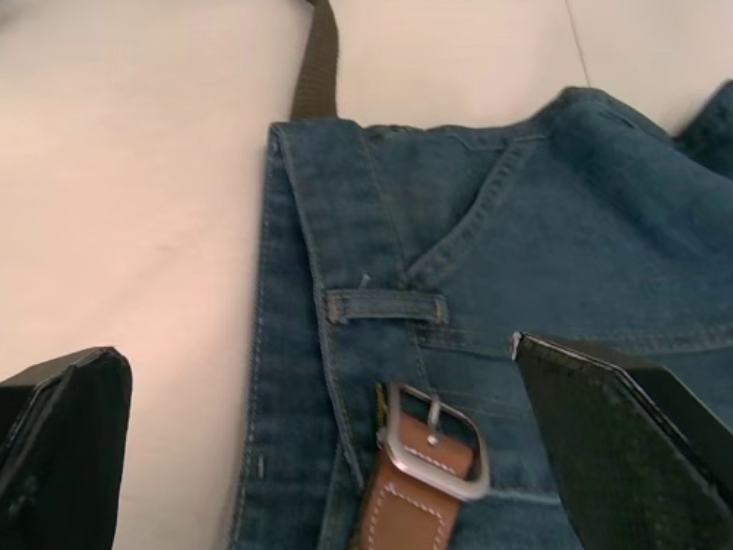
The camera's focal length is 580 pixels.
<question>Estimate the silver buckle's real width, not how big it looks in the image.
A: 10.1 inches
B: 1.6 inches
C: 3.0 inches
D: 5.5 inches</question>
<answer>B: 1.6 inches</answer>
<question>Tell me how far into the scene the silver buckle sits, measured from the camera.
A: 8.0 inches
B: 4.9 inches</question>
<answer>A: 8.0 inches</answer>
